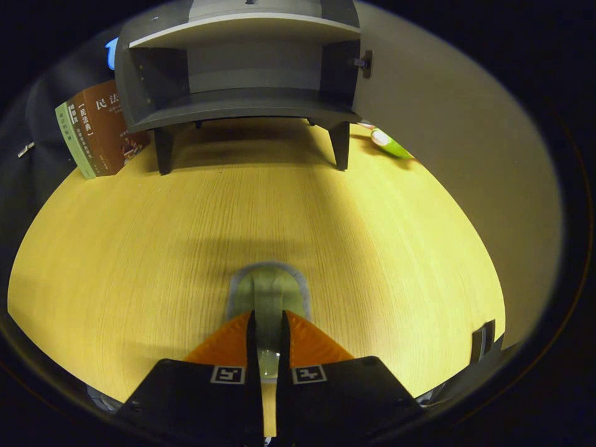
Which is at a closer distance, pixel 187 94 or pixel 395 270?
pixel 395 270

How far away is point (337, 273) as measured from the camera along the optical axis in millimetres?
214

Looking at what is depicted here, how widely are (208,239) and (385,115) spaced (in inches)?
10.56

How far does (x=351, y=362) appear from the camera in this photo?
2.72 inches

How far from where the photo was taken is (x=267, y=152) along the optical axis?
14.15 inches

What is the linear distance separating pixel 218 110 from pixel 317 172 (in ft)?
0.630

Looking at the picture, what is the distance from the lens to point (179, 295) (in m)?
0.173

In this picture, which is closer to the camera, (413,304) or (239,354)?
(239,354)

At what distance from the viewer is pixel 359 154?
39.7 centimetres

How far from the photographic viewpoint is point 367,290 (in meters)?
0.203

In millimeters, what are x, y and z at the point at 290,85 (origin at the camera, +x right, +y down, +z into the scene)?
(-3, -437, 436)

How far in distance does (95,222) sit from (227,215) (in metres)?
0.246

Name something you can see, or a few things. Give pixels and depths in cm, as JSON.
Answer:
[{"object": "wooden table", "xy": [128, 248], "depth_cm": 19.6}, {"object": "open cabinet", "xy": [241, 81], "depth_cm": 41.2}]

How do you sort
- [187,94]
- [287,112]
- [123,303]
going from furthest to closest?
[187,94], [287,112], [123,303]

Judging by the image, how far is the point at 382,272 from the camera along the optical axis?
0.219 metres

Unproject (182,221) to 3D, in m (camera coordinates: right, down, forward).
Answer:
(-0.151, -0.004, 0.236)

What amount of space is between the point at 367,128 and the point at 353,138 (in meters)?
0.122

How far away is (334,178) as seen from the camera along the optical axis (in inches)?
12.80
